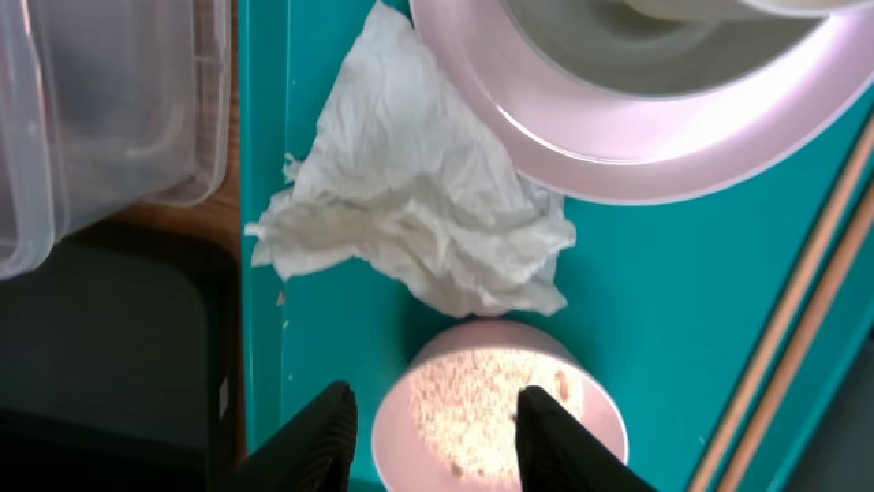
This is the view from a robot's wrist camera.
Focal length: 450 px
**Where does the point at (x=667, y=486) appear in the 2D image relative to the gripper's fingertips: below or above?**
Below

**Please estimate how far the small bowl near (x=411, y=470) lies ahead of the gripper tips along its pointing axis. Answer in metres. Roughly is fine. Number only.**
0.09

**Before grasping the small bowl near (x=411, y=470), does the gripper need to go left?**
Yes

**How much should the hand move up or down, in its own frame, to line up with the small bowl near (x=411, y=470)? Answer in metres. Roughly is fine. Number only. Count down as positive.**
0.14

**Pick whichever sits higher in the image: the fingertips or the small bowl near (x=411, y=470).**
The fingertips

